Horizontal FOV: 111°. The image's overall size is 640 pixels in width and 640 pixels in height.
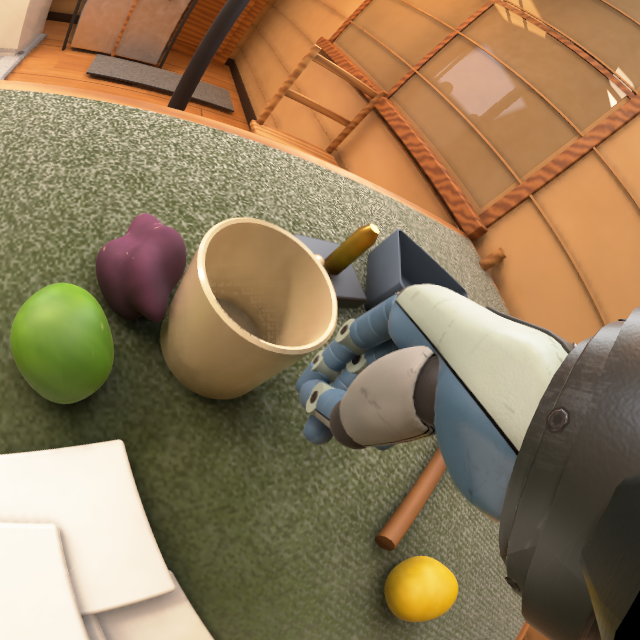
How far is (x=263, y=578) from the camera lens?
0.554 ft

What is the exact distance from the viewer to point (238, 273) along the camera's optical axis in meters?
0.23

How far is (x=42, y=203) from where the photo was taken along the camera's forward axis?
0.612 ft

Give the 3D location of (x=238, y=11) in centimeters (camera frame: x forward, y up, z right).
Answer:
(74.5, 104.1, -27.5)

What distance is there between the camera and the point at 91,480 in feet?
0.42

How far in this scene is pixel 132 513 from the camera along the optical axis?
13.2 cm

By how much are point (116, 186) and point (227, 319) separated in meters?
0.21

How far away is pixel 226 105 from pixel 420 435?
8.320 ft

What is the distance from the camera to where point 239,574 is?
16.2cm

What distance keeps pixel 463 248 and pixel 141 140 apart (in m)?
0.80

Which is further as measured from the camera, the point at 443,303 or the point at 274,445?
the point at 274,445

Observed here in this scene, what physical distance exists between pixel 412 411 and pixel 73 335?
5.80 inches

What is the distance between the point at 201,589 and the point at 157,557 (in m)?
0.04

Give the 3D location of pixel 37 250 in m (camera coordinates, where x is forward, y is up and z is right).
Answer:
(0.173, 0.050, -0.203)

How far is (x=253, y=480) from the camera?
0.20 meters

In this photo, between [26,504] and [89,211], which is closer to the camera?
[26,504]

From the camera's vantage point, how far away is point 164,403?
0.19 meters

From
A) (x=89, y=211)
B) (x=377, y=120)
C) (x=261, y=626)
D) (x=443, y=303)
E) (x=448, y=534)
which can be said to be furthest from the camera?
(x=377, y=120)

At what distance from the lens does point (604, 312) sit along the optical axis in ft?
2.19

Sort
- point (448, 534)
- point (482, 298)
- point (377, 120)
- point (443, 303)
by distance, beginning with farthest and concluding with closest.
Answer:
point (377, 120), point (482, 298), point (448, 534), point (443, 303)

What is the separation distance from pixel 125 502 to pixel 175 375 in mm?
90

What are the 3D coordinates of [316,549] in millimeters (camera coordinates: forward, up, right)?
(202, -169, -3)
